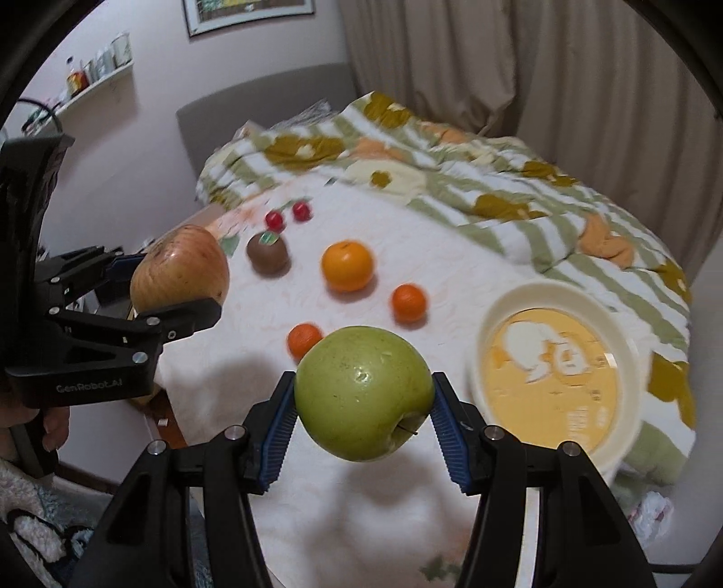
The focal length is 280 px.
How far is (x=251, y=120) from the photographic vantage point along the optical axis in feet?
3.626

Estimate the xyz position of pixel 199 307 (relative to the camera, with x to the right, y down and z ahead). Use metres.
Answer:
(-0.088, -0.001, 0.132)

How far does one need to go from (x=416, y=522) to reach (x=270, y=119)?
1.619 meters

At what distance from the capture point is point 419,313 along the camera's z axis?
25.0 centimetres

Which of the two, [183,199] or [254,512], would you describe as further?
[183,199]

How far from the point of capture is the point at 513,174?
834mm

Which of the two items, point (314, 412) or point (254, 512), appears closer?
point (314, 412)

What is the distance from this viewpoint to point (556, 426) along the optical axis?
18.0 centimetres

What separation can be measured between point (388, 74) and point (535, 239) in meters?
1.388

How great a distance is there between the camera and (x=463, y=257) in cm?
32.4

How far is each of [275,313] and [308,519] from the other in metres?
0.211

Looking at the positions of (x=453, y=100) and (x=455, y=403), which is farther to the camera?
(x=453, y=100)

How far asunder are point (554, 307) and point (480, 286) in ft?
0.294

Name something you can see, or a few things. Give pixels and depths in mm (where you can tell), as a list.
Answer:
- cream bowl (625, 342)
- green apple (363, 392): 88 mm

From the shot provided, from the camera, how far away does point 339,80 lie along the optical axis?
1263mm

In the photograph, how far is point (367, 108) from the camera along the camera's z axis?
1010 mm

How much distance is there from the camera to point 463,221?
0.669 m

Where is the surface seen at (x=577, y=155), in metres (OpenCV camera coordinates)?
(0.989, -0.707, 0.835)
